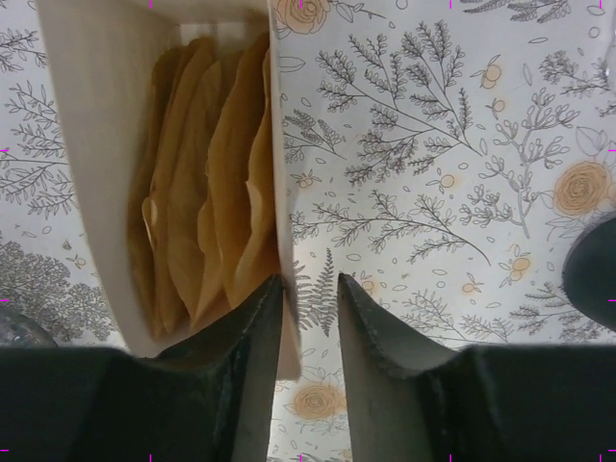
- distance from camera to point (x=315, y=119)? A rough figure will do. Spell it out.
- Twenty-three centimetres.
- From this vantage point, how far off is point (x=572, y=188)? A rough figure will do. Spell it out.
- Twenty-six centimetres.
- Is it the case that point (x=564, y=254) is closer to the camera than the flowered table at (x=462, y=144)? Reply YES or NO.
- NO.
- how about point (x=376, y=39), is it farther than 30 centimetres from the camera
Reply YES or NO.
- NO.
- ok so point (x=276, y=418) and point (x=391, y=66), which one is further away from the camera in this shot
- Point (x=276, y=418).
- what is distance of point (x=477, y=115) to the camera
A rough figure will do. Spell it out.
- Twenty-four centimetres.
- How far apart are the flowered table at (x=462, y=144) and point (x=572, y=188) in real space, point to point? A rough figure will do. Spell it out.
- Nine centimetres.
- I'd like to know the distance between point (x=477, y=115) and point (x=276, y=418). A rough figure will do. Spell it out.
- Twenty-nine centimetres.
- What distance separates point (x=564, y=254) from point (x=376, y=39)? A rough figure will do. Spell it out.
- Twenty-one centimetres.
